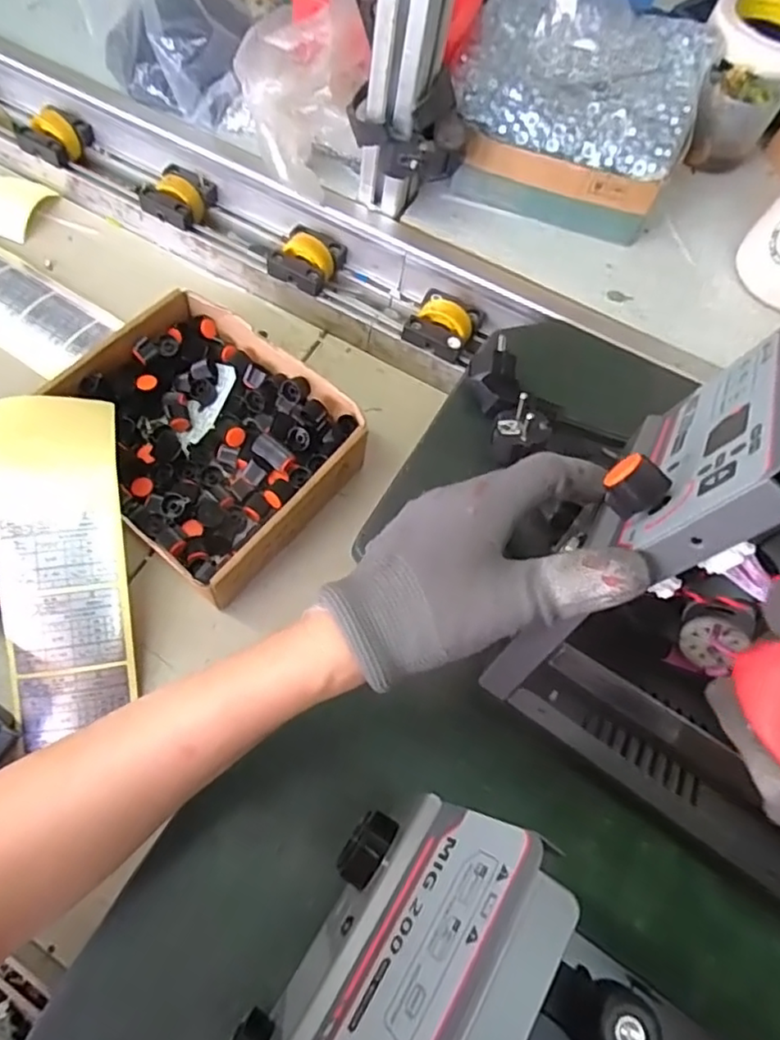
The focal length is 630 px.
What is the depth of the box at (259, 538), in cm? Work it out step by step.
Edge pixels: (109, 338), (304, 528)
Physical size: about 21.6 cm
Size in the image = sqrt((304 - 109)^2 + (528 - 338)^2) = 272 px
Depth = focal length * physical size / size in the image = 630 * 21.6 / 272 = 50.0 cm
